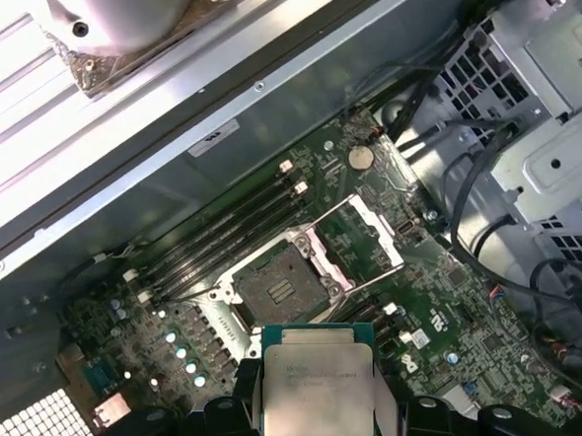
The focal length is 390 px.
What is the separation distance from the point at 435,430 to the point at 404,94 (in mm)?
299

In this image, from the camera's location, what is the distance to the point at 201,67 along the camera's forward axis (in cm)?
35.6

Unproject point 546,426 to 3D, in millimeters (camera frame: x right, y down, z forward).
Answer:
(65, 53, 97)

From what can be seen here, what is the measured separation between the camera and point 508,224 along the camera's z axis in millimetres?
324

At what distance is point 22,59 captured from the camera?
0.361 m

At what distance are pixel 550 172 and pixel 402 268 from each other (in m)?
0.125

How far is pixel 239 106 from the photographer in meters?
0.173

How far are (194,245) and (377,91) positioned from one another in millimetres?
201

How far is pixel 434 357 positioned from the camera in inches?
12.11

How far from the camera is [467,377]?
306mm

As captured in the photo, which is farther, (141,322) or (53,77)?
(53,77)

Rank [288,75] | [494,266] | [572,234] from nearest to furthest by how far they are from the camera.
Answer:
[288,75], [572,234], [494,266]

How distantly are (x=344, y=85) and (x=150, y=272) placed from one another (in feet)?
0.676

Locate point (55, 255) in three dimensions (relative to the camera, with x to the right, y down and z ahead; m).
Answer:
(-0.134, 0.022, 0.222)

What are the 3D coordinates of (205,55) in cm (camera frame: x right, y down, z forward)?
(-7.7, -14.7, 35.7)

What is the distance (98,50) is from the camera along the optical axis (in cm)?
33.9

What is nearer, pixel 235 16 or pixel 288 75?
pixel 288 75

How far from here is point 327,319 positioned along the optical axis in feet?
1.016

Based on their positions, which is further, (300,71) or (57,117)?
(57,117)

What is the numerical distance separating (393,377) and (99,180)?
0.473 feet

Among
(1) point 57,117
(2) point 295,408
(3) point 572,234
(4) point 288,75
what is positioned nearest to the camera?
(2) point 295,408

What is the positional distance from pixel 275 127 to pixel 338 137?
80 millimetres

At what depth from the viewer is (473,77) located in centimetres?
28.4
